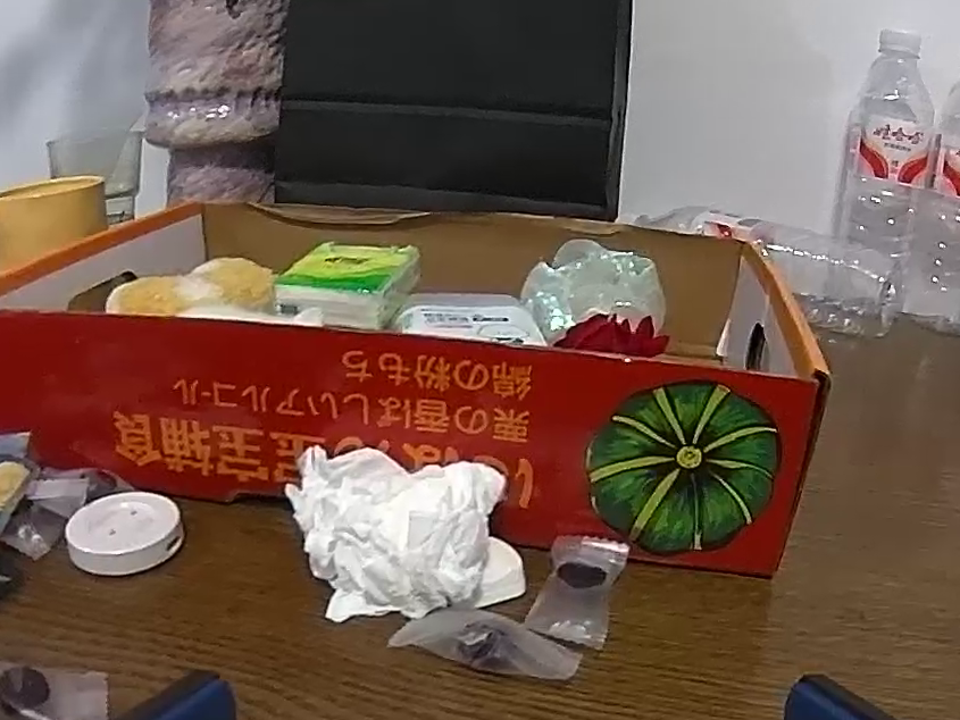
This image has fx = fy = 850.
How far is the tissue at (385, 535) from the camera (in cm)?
25.6
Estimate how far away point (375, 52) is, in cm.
55.8
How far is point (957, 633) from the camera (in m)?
0.250
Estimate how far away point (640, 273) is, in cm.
41.5
